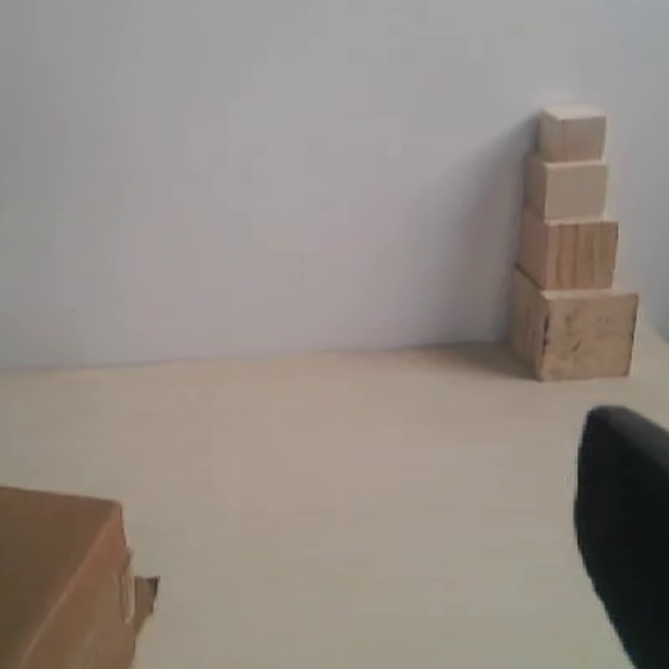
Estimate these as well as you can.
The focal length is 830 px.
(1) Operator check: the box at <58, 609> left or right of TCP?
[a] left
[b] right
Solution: a
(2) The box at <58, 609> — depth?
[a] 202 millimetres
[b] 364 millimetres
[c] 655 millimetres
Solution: b
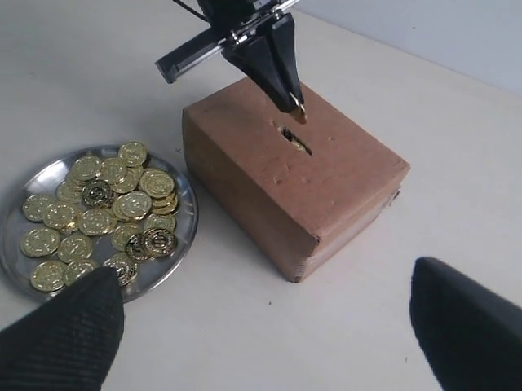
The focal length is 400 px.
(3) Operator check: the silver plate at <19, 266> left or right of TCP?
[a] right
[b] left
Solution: b
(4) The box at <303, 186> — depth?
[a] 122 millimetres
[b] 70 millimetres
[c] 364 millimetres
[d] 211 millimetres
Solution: c
